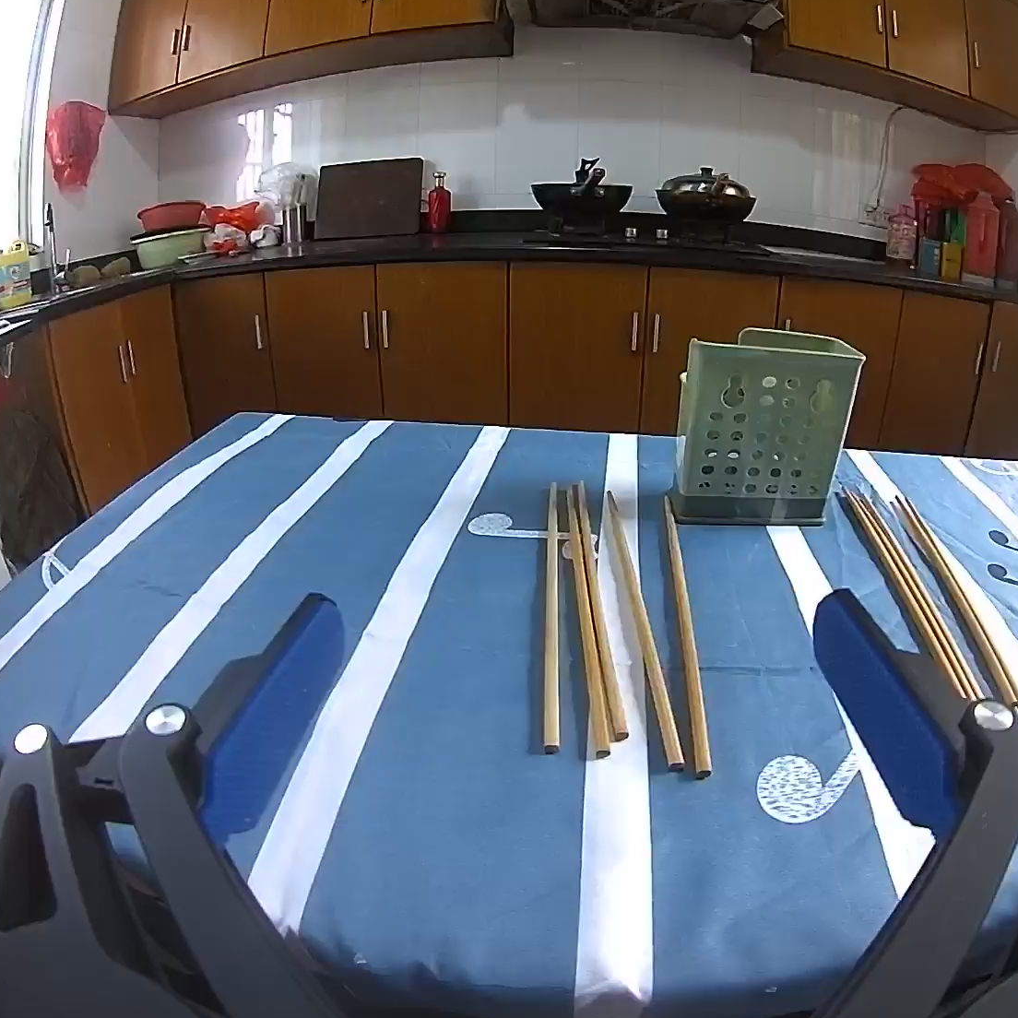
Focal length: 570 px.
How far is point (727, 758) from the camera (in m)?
0.226
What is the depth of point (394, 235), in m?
1.821
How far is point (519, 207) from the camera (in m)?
1.890
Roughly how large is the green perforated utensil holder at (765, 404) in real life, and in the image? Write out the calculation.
Real size ≈ 15.2 cm
Opposite edges: (756, 522), (777, 330)
Size in the image = √((777 - 756)² + (522 - 330)²) = 193 px
